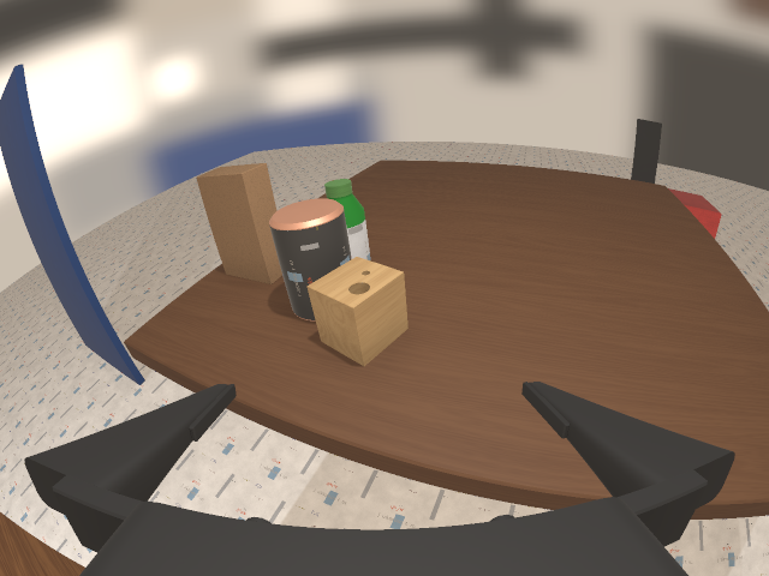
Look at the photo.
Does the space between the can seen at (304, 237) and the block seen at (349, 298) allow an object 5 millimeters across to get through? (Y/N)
Y.

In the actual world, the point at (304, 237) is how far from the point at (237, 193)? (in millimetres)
138

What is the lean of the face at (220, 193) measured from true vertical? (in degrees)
0

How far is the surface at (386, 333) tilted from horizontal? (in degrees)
90

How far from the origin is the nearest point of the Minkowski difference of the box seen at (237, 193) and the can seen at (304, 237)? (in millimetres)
56

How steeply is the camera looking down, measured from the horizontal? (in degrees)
33

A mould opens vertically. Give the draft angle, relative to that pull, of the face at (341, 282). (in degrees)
90

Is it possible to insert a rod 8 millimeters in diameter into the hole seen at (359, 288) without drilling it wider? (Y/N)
Y.

